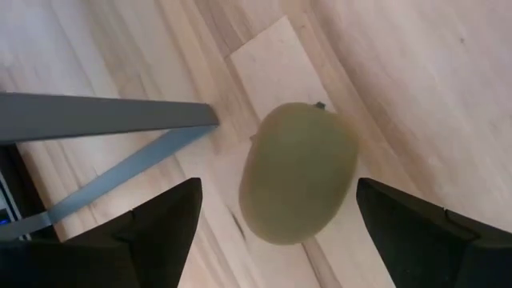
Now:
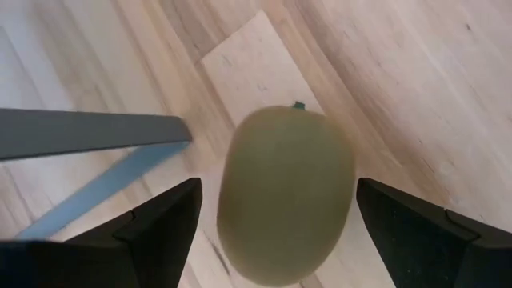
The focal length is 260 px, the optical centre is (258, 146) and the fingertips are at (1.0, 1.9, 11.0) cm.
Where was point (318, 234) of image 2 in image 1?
[319, 206]
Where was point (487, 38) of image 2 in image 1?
[477, 51]
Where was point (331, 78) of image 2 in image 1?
[342, 78]
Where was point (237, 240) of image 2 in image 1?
[255, 210]
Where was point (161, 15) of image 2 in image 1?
[196, 14]
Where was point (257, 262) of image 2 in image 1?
[271, 224]
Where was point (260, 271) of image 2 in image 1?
[271, 233]
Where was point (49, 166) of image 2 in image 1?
[95, 142]
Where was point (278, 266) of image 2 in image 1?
[287, 228]
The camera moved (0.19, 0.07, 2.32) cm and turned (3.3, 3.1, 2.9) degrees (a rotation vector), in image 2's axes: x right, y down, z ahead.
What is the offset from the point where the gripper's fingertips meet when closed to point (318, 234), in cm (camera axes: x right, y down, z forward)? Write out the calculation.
Match in image 1: (319, 206)
Lens distortion: small
With the camera's turn undone = (319, 206) rotated by (-3.3, -3.1, -2.9) degrees = (308, 218)
Parallax in y = 218 - 234 = -16 px
Pixels from centre = 218 - 146 = 72 px
Depth = (focal length * move down - pixels from centre * move ahead) / parallax = (260 * 0.07 - 72 * 2.32) / (-16) = (18.2 - 167.04) / (-16) = -148.84 / (-16) = 9.3 cm
Right of the camera = (x - centre x) * depth / focal length = (318 - 258) * 9.3 / 260 = 2.1 cm
Down from the camera = (y - centre y) * depth / focal length = (234 - 146) * 9.3 / 260 = 3.1 cm
From the fingertips = (right, down, depth) - fingertips = (2.1, 3.1, 9.3) - (1.0, 1.9, 11.0) = (1.1, 1.2, -1.7) cm
Between the fingers? yes
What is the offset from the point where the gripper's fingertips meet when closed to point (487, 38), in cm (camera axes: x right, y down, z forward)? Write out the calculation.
Match in image 1: (477, 51)
Lens distortion: small
With the camera's turn undone = (477, 51) rotated by (-3.3, -3.1, -2.9) degrees = (446, 61)
Parallax in x = 446 - 487 = -41 px
Pixels from centre = 446 - 258 = 188 px
Depth = (focal length * move right - pixels from centre * move ahead) / parallax = (260 * 0.19 - 188 * 2.32) / (-41) = (49.4 - 436.16) / (-41) = -386.76 / (-41) = 9.4 cm
Right of the camera = (x - centre x) * depth / focal length = (487 - 258) * 9.4 / 260 = 8.3 cm
Down from the camera = (y - centre y) * depth / focal length = (38 - 146) * 9.4 / 260 = -3.9 cm
From the fingertips = (right, down, depth) - fingertips = (8.3, -3.9, 9.4) - (1.0, 1.9, 11.0) = (7.3, -5.8, -1.6) cm
Between the fingers? no
